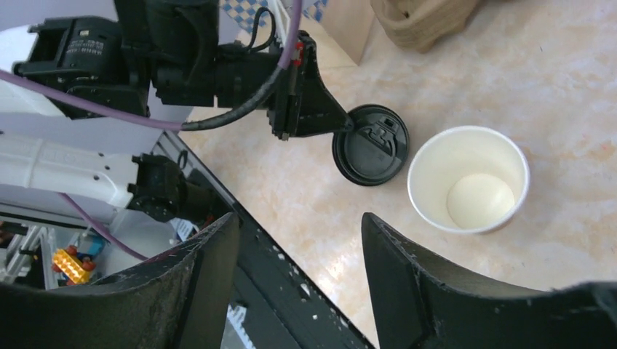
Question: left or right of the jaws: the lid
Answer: right

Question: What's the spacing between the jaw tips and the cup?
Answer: 0.253 meters

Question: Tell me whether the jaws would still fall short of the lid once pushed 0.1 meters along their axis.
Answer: yes

